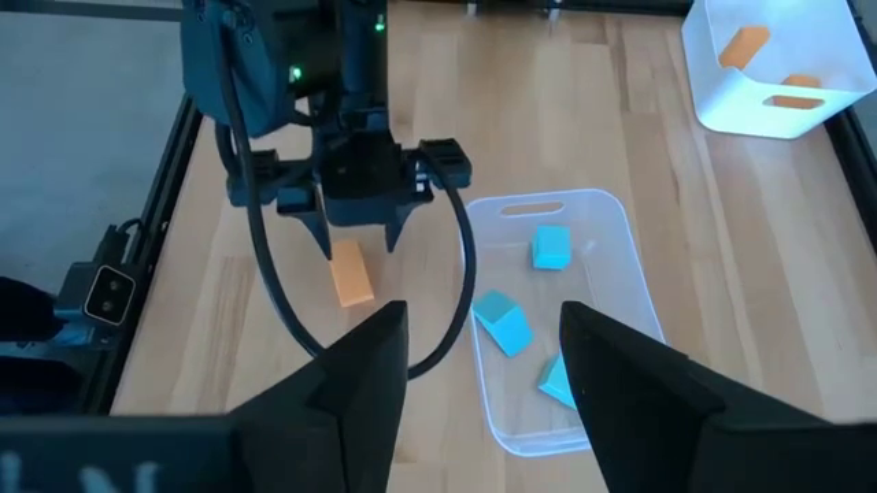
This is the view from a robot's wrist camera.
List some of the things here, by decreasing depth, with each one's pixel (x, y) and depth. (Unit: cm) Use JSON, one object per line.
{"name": "orange block", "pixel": [795, 80], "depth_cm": 50.1}
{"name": "white plastic bin", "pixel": [821, 39], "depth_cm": 49.5}
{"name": "orange block", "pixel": [748, 41], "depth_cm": 48.9}
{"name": "white plastic bin", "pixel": [606, 274], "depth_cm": 42.5}
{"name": "blue cube", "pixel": [551, 247], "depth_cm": 41.3}
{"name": "blue cube", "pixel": [504, 321], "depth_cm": 38.4}

